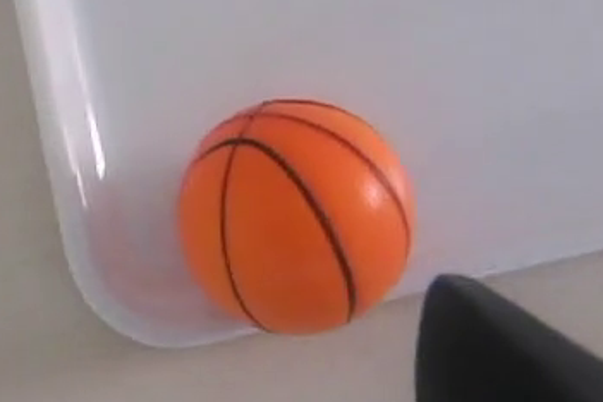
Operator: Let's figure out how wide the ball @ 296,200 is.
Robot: Probably around 5.6 cm.
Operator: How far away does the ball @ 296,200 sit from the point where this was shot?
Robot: That's 18.9 cm.
